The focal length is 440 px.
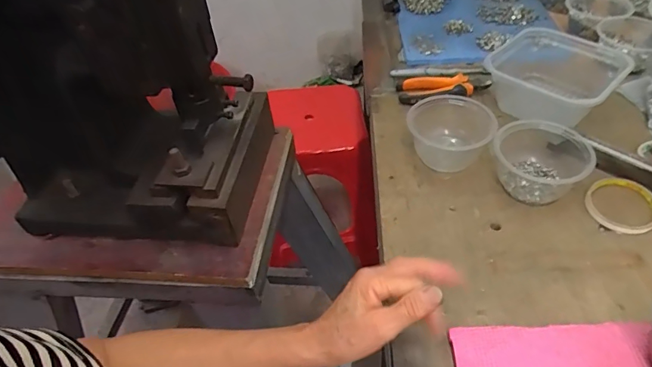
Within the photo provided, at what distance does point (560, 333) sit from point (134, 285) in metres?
0.495

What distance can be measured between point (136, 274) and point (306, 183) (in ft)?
1.177

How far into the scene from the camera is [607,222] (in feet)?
1.673

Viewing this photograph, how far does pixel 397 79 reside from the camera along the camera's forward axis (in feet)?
2.424

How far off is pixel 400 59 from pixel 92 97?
500 millimetres

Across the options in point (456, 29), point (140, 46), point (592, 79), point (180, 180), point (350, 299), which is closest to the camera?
point (350, 299)

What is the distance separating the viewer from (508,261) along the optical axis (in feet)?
1.585

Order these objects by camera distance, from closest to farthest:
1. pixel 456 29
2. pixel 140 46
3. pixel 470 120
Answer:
pixel 140 46
pixel 470 120
pixel 456 29

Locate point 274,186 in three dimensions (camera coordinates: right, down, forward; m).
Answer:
(-0.074, 0.004, 0.645)

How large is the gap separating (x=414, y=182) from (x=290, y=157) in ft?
0.826

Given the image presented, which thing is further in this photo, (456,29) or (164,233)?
(456,29)

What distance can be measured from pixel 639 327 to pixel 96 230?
63.3 centimetres

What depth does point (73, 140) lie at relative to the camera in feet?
1.907

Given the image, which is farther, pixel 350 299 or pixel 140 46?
pixel 140 46

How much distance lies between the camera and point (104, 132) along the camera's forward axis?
1.847 ft

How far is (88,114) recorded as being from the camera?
1.776ft

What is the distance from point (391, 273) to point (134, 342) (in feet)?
0.772

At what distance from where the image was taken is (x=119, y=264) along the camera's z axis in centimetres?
56.8

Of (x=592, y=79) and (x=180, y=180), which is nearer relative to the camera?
(x=180, y=180)

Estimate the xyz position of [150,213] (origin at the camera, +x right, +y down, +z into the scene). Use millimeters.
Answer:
(-213, 37, 547)

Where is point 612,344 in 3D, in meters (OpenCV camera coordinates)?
(0.270, 0.151, 0.396)

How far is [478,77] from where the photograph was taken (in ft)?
2.367

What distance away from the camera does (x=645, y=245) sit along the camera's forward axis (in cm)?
48.4
